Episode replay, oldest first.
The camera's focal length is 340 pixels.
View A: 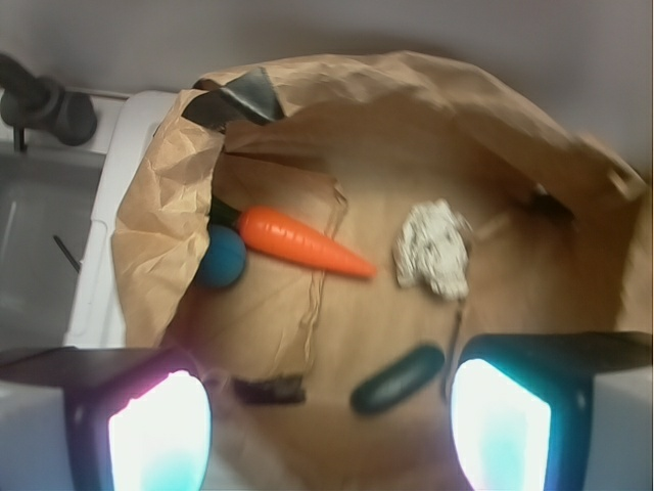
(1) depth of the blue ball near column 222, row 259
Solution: 20.2 centimeters.
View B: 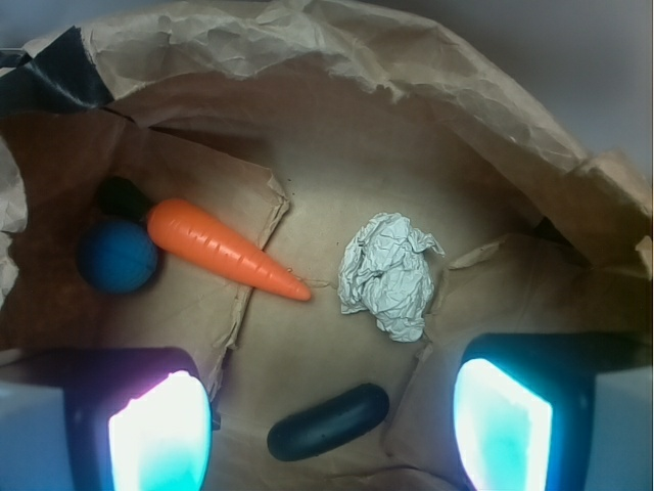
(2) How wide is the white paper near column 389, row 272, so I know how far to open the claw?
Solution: 4.9 centimeters.
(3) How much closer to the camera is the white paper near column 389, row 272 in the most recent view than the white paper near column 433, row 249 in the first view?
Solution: 5.4 centimeters.
